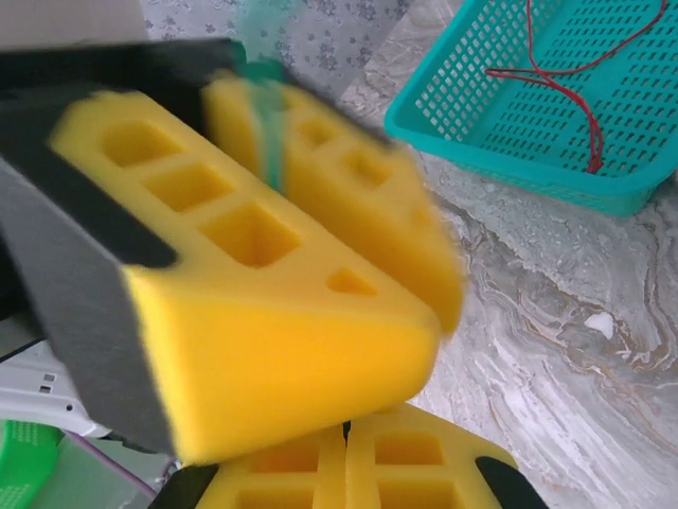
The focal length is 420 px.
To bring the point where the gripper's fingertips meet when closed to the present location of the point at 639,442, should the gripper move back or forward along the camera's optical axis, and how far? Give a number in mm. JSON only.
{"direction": "forward", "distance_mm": 187}

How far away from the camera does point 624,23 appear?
0.430m

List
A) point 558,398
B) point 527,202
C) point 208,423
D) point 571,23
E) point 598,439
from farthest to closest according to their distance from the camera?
1. point 571,23
2. point 527,202
3. point 558,398
4. point 598,439
5. point 208,423

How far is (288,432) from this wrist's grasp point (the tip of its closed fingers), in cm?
3.7

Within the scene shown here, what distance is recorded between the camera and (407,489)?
2.32 inches

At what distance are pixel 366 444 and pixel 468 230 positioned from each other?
394mm

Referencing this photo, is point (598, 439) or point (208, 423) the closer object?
point (208, 423)

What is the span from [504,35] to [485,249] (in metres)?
0.250

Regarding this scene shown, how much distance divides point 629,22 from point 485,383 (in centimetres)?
40.0

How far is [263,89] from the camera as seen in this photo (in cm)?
8.5

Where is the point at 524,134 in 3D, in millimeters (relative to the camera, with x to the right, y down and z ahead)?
(198, -130, 442)

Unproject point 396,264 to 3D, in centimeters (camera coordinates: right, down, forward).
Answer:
(0.9, 0.2, 6.8)

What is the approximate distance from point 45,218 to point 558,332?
0.369 m

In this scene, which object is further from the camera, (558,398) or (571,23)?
(571,23)

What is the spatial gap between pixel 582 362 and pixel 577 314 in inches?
1.55

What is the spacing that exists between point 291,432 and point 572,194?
0.355m

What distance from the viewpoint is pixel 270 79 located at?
0.090 metres

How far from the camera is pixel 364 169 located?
0.263 ft

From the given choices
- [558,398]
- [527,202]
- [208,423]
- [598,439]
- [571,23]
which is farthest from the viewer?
[571,23]

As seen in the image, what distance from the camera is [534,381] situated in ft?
1.098

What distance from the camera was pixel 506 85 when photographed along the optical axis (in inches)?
18.92

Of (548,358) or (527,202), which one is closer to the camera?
(548,358)

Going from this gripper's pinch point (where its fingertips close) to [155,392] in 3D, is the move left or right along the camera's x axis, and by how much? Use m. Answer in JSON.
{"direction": "left", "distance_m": 0.025}

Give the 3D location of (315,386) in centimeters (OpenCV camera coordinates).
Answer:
(-0.3, 1.7, 5.4)

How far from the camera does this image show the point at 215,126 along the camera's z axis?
80 millimetres

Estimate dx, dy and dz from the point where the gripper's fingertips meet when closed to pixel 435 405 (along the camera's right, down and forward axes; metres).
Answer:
(0.085, 0.101, 0.280)

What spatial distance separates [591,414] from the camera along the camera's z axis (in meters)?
0.303
